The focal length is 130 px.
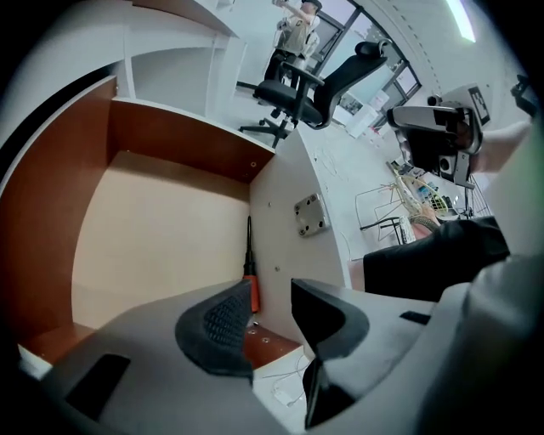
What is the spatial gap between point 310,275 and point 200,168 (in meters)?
0.255

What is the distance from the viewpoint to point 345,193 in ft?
3.998

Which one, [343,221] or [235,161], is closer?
[235,161]

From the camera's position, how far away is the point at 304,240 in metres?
0.134

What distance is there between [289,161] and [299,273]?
0.151m

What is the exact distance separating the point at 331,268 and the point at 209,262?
6.61 inches

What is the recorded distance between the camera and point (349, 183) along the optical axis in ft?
4.400

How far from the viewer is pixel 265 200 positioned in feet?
0.698

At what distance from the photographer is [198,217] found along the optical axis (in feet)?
0.640

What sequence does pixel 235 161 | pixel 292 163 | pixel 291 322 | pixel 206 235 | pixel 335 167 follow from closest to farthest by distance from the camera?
pixel 291 322 → pixel 292 163 → pixel 206 235 → pixel 235 161 → pixel 335 167

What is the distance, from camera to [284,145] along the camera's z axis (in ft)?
0.644

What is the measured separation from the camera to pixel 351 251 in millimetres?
908

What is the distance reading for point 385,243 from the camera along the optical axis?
3.706 ft

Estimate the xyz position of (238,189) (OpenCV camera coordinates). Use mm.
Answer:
(-68, -60, 262)

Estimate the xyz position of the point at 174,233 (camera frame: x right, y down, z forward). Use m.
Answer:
(-0.143, 0.023, 0.165)

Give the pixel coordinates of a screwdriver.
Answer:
(252, 285)

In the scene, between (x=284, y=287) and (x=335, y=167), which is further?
(x=335, y=167)

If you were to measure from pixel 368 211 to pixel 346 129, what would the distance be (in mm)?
2645
